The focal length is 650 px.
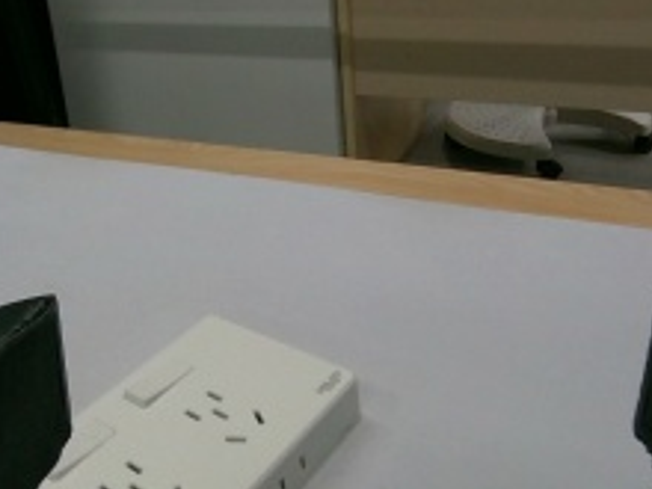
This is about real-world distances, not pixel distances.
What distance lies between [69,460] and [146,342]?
4.06 inches

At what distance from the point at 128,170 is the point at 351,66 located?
3.567 ft

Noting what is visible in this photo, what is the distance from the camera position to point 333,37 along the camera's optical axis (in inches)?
59.07

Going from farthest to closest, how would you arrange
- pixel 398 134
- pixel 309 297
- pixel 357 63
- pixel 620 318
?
pixel 398 134
pixel 357 63
pixel 309 297
pixel 620 318

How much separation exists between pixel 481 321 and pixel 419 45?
1229mm

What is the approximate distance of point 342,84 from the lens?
155.9 cm

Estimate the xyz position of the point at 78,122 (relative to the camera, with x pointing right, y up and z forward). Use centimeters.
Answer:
(-72.9, 35.6, 188.1)

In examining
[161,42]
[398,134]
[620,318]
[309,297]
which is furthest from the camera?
[398,134]

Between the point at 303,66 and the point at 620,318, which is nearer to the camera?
the point at 620,318

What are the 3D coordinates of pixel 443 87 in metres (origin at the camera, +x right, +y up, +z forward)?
(0.261, 0.351, 1.481)

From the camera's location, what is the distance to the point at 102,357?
32.2 centimetres

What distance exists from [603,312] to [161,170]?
1.154 feet

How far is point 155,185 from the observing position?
0.505m

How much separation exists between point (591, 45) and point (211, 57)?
34.35 inches

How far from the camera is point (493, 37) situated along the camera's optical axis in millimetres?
1392

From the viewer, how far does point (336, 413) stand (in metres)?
0.257

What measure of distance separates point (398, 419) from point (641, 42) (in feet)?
4.161

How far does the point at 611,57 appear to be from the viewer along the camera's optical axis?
132.9 cm

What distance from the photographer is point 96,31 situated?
1.714 metres

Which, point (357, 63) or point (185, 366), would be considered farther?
point (357, 63)

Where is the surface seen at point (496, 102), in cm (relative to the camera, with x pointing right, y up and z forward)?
(37.2, 31.0, 145.1)

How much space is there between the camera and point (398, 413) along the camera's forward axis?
0.277 meters

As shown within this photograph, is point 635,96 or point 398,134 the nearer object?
point 635,96
